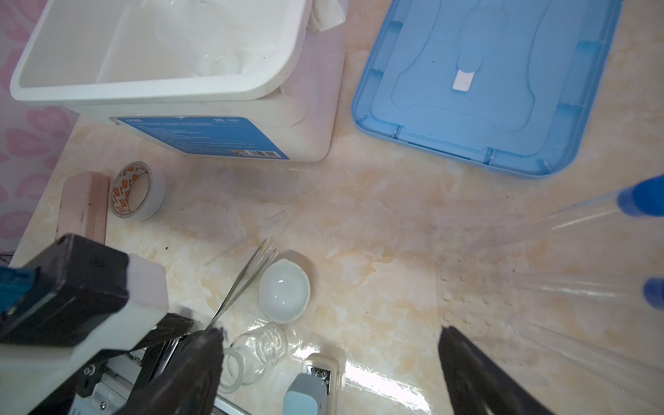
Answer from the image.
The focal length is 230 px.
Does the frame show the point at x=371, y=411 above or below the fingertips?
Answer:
below
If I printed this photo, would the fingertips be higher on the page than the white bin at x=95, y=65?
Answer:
no
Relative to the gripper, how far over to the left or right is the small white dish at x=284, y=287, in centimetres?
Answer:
left 5.2 centimetres
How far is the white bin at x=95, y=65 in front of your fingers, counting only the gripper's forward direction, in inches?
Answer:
about 11.0 inches
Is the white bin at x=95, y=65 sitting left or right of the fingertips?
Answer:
left
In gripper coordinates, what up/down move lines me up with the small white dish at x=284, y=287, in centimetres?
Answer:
down 11.9 centimetres
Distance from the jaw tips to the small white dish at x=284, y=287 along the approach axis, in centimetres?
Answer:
about 14.9 centimetres
